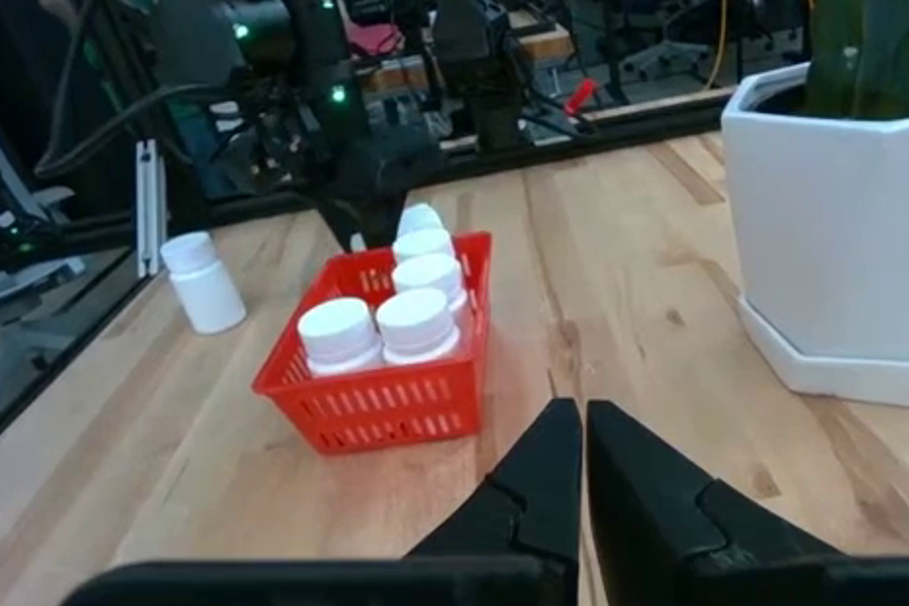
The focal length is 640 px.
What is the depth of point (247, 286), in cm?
56.0
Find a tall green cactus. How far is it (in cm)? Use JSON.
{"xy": [892, 22], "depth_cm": 24.4}
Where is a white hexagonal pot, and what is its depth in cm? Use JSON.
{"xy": [882, 204], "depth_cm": 24.5}
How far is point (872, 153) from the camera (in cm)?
23.5
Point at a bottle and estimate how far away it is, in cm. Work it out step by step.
Location: (200, 280)
Opposite edges: (180, 237), (223, 329)
Span in pixels = √((223 - 180)² + (329 - 237)²) = 102 px
Actual span ≈ 7.6 cm
Distance from the camera = focal length × actual span / span in pixels = 640 × 7.6 / 102 = 47.7 cm
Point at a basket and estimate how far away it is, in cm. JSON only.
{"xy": [384, 407], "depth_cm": 31.5}
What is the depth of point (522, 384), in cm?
36.9
